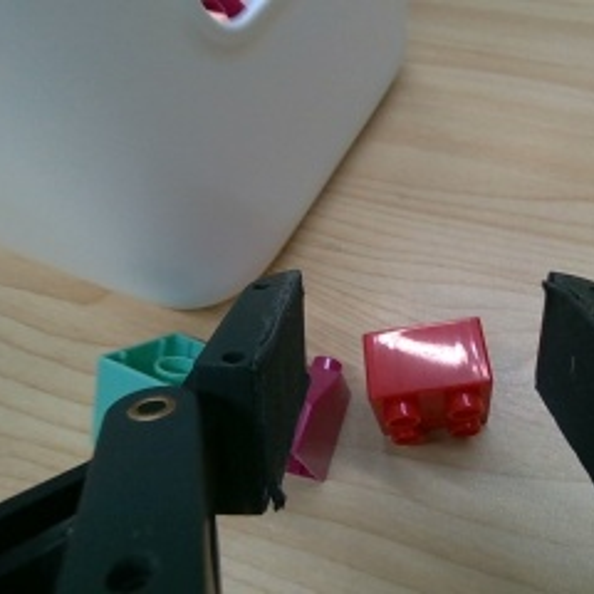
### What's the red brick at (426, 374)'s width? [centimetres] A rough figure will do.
3 cm.

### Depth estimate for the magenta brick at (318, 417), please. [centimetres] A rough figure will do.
14 cm.

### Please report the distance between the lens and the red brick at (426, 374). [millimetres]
129 mm.

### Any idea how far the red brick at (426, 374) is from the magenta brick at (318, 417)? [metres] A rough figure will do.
0.03 m.

